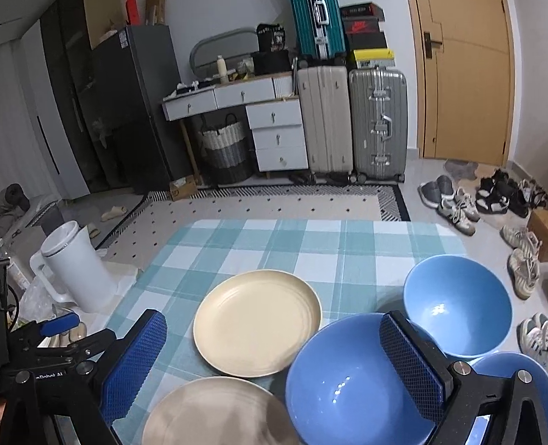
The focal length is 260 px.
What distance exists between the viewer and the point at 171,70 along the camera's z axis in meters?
2.045

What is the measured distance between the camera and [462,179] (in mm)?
1720

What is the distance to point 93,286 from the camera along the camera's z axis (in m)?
0.622

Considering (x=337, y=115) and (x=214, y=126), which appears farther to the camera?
(x=214, y=126)

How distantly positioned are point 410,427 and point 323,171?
1845mm

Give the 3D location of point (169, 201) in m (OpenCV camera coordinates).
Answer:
(-0.897, -0.192, 2.095)

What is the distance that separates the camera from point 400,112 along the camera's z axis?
1492 mm

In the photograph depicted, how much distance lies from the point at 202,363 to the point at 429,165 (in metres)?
2.315

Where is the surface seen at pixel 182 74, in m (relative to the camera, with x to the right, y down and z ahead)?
(-0.907, -1.494, 2.172)

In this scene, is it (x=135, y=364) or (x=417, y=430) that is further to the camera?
(x=417, y=430)

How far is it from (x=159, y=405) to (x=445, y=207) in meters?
1.678

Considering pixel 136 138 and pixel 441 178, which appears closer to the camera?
pixel 441 178

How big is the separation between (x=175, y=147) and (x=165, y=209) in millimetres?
615

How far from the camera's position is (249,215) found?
1718 millimetres

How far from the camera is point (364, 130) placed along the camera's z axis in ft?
5.392

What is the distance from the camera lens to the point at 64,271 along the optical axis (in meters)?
0.543

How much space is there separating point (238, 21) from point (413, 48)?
1.523 metres

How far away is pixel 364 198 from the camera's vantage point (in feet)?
5.485

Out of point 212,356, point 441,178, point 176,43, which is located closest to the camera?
point 212,356

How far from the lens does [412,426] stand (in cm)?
19.8

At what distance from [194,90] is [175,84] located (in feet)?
1.683

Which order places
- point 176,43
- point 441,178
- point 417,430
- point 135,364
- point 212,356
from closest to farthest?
point 135,364 < point 417,430 < point 212,356 < point 441,178 < point 176,43

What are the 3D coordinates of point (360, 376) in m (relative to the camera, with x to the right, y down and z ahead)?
(0.121, 0.212, 0.300)
